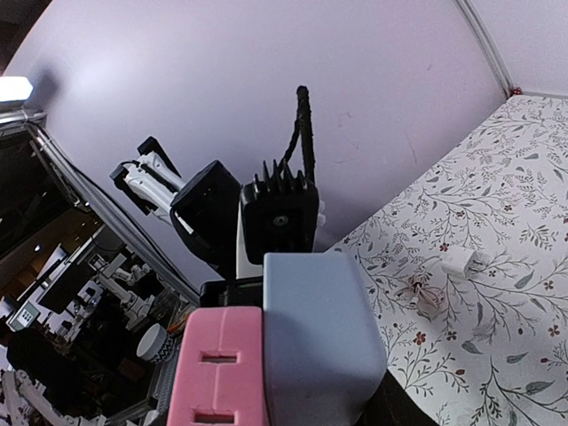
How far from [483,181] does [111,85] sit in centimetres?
80.7

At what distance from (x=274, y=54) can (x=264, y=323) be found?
63.8 centimetres

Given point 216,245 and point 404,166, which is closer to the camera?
point 216,245

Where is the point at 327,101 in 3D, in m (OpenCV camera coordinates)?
(0.091, -0.243, 0.637)

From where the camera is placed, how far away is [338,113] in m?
0.65

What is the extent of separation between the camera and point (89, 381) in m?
2.16

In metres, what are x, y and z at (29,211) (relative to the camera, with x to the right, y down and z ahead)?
(-4.847, 0.001, 4.305)

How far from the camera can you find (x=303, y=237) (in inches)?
6.46

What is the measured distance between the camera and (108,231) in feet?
2.59

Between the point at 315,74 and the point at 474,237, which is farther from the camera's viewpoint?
the point at 315,74

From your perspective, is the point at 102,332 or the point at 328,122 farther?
the point at 102,332

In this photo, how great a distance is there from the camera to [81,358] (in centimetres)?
242.0

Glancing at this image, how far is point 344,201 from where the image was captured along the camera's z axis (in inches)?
28.50

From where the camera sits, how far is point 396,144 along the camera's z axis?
685mm

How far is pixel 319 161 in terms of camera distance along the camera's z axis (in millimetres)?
685

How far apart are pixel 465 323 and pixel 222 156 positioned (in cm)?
56.8

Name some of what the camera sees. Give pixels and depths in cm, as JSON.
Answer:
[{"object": "plug", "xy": [459, 262], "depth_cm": 37.1}, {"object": "strip", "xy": [319, 337], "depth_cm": 6.3}]

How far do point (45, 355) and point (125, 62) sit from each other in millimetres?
2868
